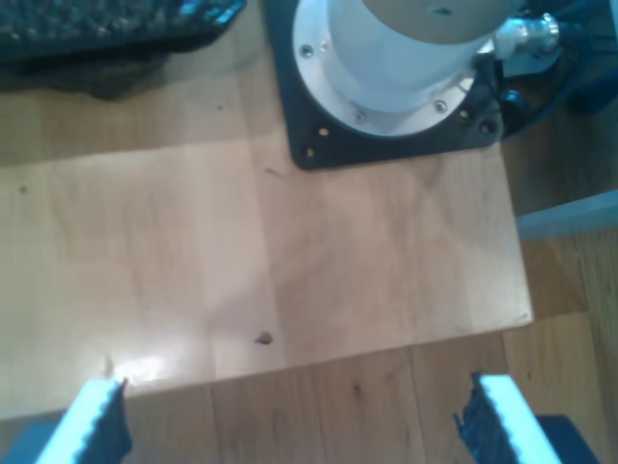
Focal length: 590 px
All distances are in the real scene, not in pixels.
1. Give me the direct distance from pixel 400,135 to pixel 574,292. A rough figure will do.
1.03 meters.
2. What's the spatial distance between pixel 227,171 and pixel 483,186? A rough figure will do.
0.17 meters.
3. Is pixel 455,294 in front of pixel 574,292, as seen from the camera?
Yes.
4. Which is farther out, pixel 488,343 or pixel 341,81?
Pixel 488,343.
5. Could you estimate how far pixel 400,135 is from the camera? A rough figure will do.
0.38 meters.
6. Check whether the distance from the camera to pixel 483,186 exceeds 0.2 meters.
Yes.
